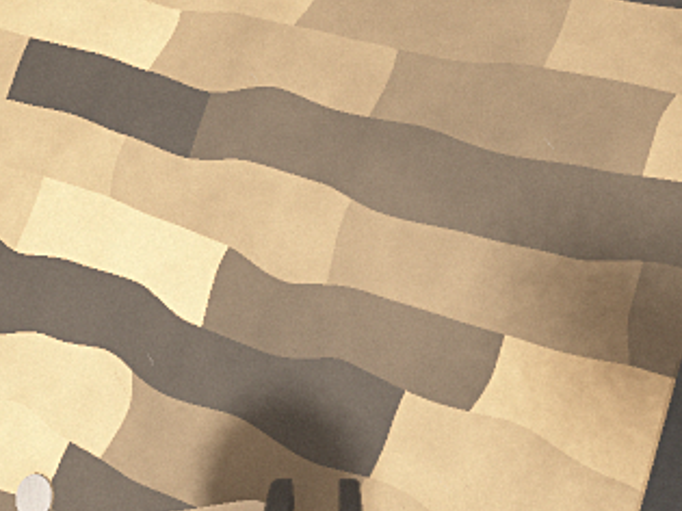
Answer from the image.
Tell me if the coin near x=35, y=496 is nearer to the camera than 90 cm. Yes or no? Yes.
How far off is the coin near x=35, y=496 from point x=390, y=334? 22.0 cm.
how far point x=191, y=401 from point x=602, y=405 20.5 cm.
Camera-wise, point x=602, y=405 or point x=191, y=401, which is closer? Point x=602, y=405.
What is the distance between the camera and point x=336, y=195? 34.6 cm.
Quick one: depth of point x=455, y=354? 31.6 cm.
